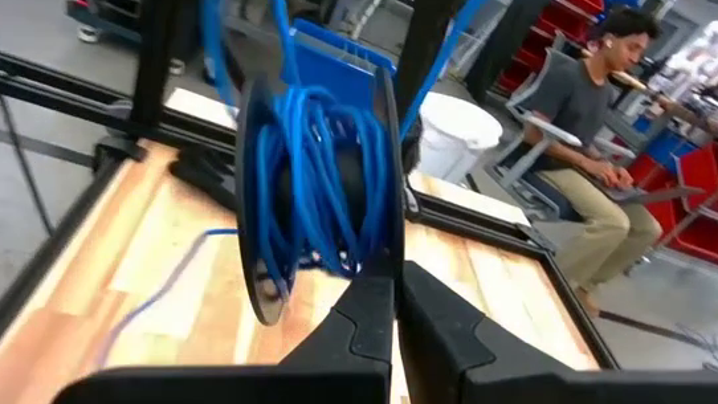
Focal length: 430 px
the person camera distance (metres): 2.1
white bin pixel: (459, 135)
